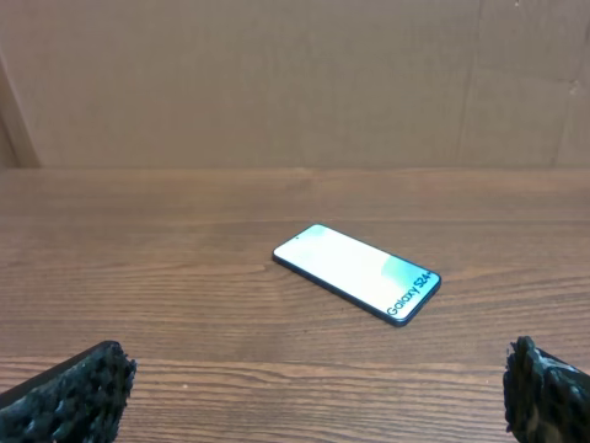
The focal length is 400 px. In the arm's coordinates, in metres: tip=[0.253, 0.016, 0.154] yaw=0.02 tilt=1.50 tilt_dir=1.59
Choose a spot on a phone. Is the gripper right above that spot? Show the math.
Phone: at (369, 276)
Where the gripper would land: below the image
Error right in the image ~ 0.043 m
Error up in the image ~ 0.236 m
Image right, in the arm's axes = (cos(yaw), sin(yaw)) = (cos(0.02), sin(0.02)) = (1.000, 0.020)
Image up, in the arm's axes = (-sin(yaw), cos(yaw)) = (-0.020, 1.000)
Move = error right * image right + error up * image up = 0.043 * (1.000, 0.020) + 0.236 * (-0.020, 1.000) = (0.038, 0.237) m
New position = tip + move = (0.253, 0.016) + (0.038, 0.237) = (0.291, 0.253) m
Distance to move = sqrt(0.038**2 + 0.237**2) = 0.240 m
Lined up (within 0.02 m)? 0.240 >= 0.02, so no
